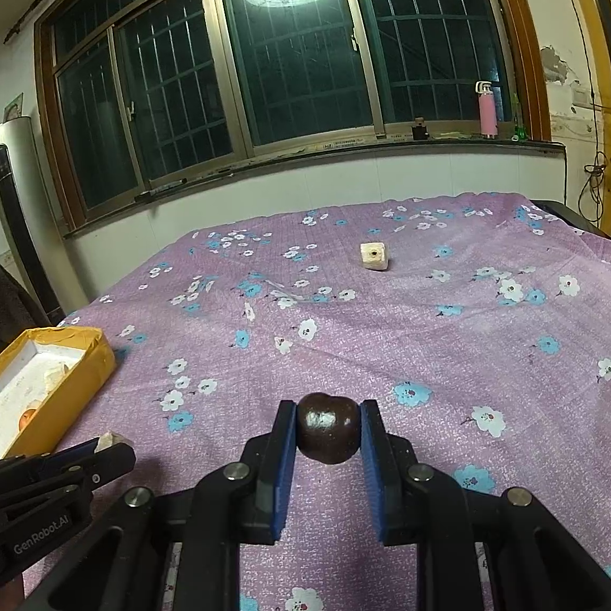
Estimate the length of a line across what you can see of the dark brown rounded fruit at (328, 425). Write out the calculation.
True size ≈ 2.6 cm
Edges: (327, 464), (329, 394)
Size in the image = √((329 − 327)² + (464 − 394)²) = 70 px
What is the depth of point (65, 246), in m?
1.587
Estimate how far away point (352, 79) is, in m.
1.096
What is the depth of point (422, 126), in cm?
103.6
